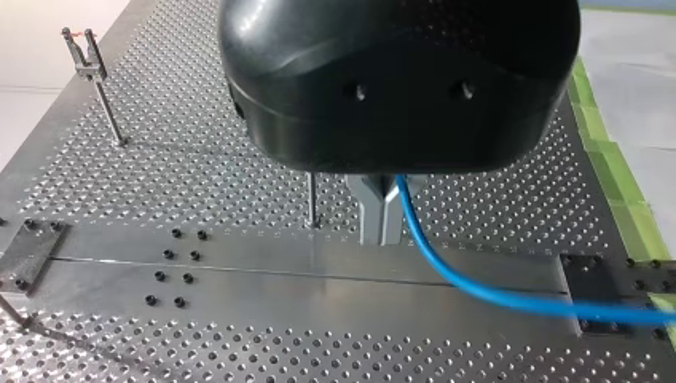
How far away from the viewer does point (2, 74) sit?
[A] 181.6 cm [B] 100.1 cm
[A] 181.6 cm
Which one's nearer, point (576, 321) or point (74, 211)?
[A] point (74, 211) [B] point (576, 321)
[B] point (576, 321)
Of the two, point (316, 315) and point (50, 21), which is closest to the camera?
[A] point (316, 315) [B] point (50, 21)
[A] point (316, 315)
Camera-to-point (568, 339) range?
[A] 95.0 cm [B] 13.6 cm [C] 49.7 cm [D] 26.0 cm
[C] 49.7 cm
